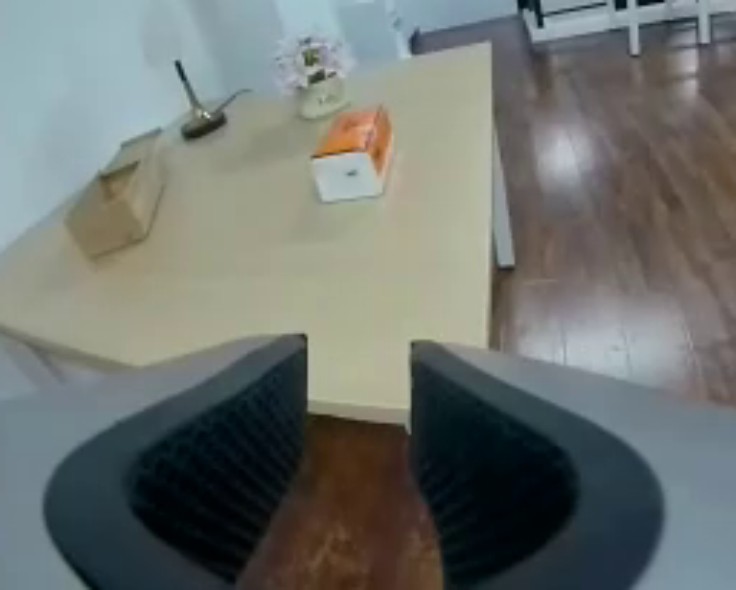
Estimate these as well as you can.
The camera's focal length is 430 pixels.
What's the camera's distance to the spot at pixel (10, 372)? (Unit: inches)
32.8 in.
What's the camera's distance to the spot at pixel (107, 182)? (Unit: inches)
30.6 in.
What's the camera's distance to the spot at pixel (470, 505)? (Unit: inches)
4.1 in.
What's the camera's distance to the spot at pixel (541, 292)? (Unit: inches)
54.0 in.
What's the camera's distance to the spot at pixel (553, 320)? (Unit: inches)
50.6 in.
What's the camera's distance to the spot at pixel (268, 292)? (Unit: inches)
19.8 in.
